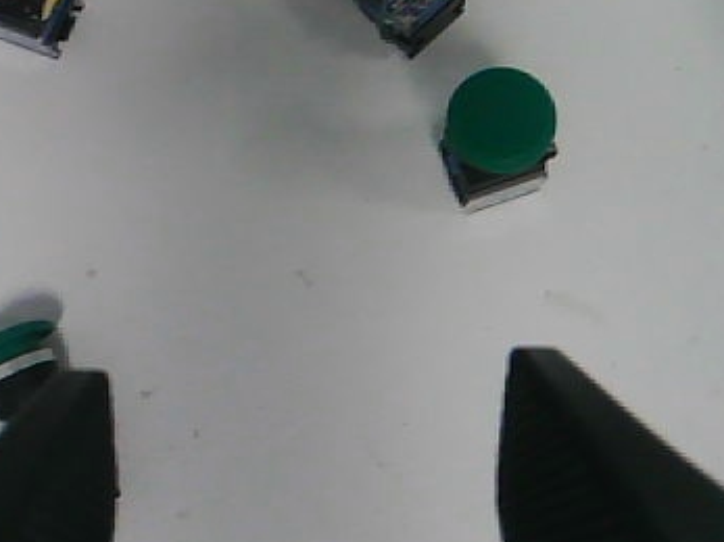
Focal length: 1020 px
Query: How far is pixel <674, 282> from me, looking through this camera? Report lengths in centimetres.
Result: roughly 41.9 centimetres
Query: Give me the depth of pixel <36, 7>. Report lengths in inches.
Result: roughly 16.8 inches
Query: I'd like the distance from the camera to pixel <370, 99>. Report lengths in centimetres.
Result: roughly 44.4 centimetres
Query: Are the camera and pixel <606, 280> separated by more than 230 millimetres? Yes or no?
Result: yes
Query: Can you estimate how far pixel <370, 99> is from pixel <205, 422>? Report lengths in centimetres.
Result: roughly 15.4 centimetres
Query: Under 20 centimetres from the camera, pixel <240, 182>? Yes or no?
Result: no
